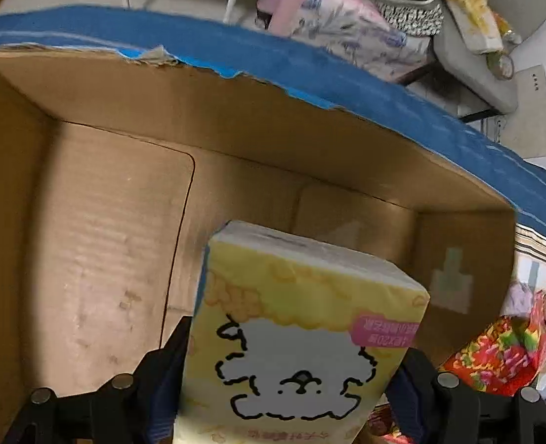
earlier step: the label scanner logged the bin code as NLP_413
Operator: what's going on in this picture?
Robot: a gripper is holding a yellow pack with a cartoon face on it over an open cardboard box, with some other packets lying around outside.
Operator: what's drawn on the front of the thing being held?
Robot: it has a fluffy white cartoon animal face with a black outline.
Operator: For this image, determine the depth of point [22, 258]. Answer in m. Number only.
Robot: 0.173
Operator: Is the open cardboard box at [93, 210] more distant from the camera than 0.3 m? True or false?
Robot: False.
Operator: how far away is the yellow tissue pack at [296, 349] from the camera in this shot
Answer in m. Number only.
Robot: 0.080
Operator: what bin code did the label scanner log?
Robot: the scanner logged the bin code as NLP_413.
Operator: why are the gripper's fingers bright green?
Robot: they're not, they're black
